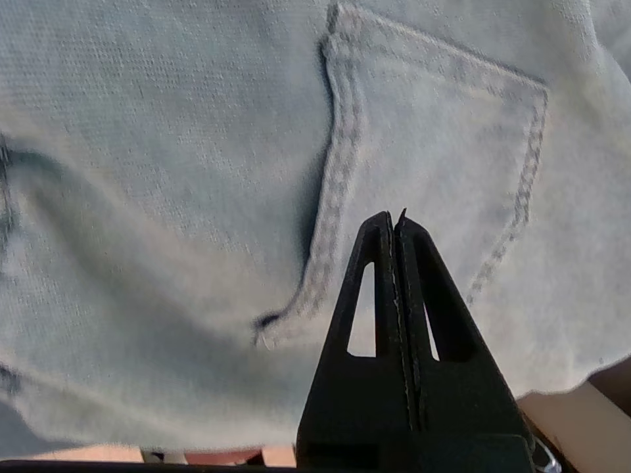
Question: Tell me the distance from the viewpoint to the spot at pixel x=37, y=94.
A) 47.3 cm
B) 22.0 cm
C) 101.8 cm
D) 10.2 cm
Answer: D

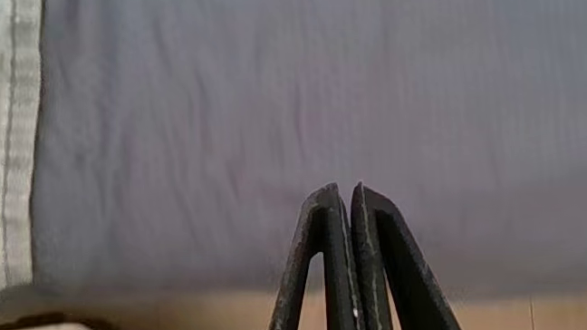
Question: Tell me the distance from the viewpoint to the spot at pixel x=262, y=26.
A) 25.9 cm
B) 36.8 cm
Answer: B

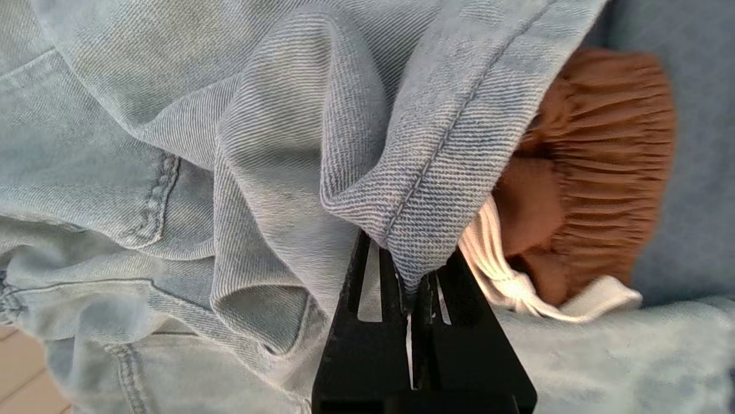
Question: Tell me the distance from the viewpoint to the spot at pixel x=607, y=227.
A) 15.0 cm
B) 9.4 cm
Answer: A

